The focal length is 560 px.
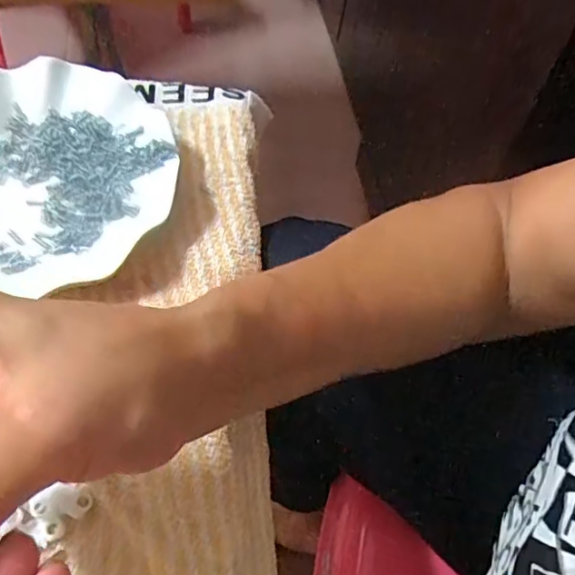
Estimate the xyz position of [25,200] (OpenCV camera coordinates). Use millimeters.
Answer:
(-155, -51, 327)

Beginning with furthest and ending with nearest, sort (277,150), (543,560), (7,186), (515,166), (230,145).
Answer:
(277,150)
(515,166)
(230,145)
(7,186)
(543,560)

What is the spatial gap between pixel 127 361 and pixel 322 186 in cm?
102.8

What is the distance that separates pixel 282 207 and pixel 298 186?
52 mm

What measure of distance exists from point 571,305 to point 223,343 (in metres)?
0.188

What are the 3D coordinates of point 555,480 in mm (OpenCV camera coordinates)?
(119, 86, 249)

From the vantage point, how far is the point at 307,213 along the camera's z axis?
116.8 centimetres

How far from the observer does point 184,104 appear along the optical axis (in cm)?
39.7

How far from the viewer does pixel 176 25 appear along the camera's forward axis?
4.630ft

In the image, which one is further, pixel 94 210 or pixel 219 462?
pixel 94 210

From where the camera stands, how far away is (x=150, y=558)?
0.220m

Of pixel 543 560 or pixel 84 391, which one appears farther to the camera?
pixel 543 560

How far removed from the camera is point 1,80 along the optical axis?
1.192ft

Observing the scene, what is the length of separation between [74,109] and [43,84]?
2.7 centimetres

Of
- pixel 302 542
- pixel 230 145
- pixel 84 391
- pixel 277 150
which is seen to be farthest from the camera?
pixel 277 150

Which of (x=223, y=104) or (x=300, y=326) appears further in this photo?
(x=223, y=104)

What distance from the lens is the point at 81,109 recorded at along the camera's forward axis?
35.9cm

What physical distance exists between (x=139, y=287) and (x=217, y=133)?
0.133m

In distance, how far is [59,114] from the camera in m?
0.360

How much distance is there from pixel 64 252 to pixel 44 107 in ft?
0.381

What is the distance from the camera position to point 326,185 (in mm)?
1159

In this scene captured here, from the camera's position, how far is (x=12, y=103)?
0.359 metres

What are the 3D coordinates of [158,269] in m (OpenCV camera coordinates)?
(-0.073, -0.010, 0.311)
